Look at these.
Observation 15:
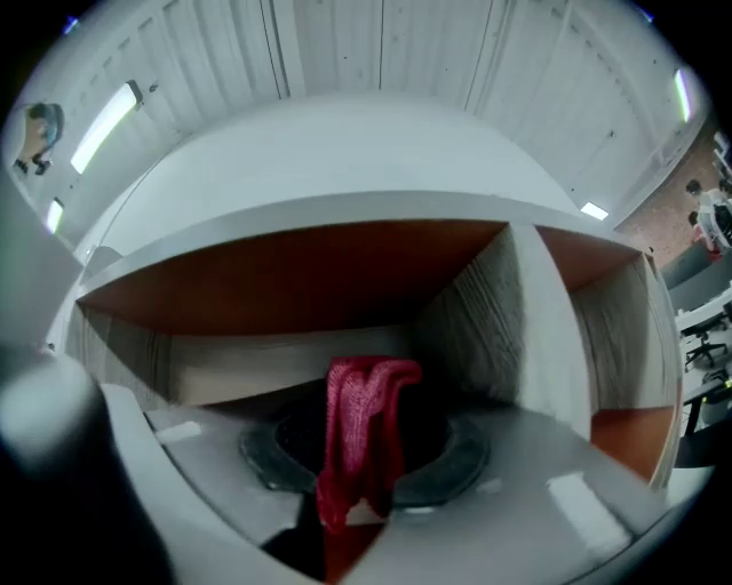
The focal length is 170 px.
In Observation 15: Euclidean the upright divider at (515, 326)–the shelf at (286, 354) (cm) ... 17
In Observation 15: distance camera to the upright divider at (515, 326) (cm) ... 5
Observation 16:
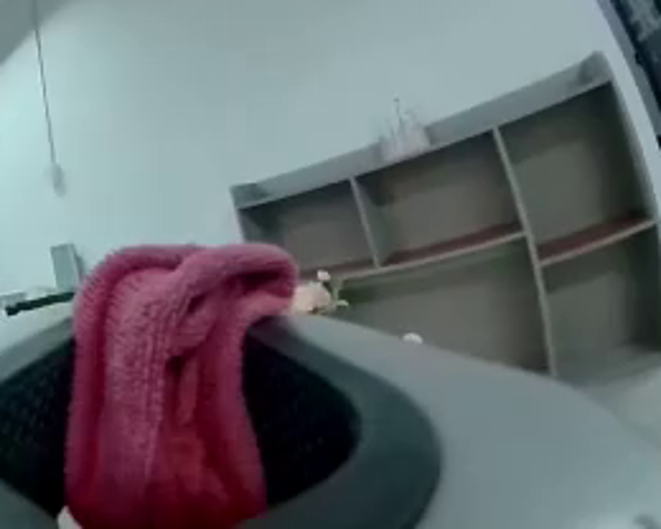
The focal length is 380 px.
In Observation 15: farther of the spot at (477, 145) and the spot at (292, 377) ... spot at (477, 145)
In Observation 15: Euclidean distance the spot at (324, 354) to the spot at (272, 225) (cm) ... 14
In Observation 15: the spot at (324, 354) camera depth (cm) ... 15
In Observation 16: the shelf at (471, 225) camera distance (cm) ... 97
